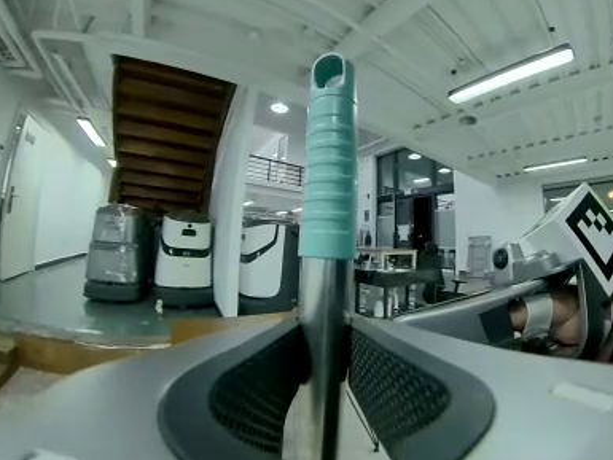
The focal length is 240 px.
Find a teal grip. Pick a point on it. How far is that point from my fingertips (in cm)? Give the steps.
Where the fingertips would meet: at (336, 311), depth ≈ 11.0 cm
Teal grip: at (328, 190), depth ≈ 9.9 cm
Ahead = object depth - fingertip depth = 9.9 - 11.0 = -1.1 cm
Right of the fingertips ≈ -0.5 cm
Down from the fingertips ≈ -5.8 cm
Straight-line distance = √(ahead² + right² + down²) = √((-1.1)² + (-0.5)² + (-5.8)²) = 5.9 cm
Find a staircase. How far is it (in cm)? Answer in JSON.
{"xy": [169, 110], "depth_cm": 232.5}
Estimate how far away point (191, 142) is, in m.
2.657
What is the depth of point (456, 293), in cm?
299.7
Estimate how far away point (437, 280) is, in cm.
287.7
